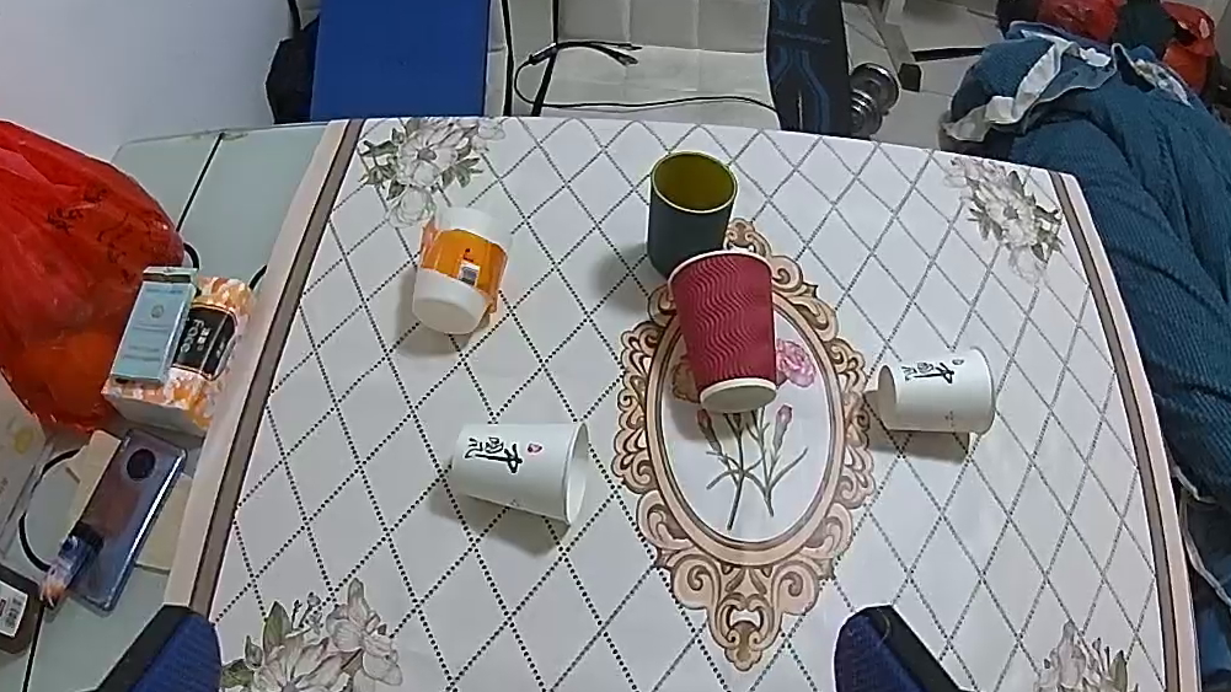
Q1. If I want a cropped picture showing the red ribbed paper cup seen at (718,290) without the orange-and-white cup seen at (466,245), should I cut from the left or right side?
A1. left

Q2. In the camera image, the orange-and-white cup seen at (466,245) is present on which side of the white cup seen at (931,390): right or left?
A2. left

Q3. After a horizontal flip of the picture, which one should I tell a viewer is the leftmost, the red ribbed paper cup seen at (718,290) or the white cup seen at (931,390)?
A3. the white cup

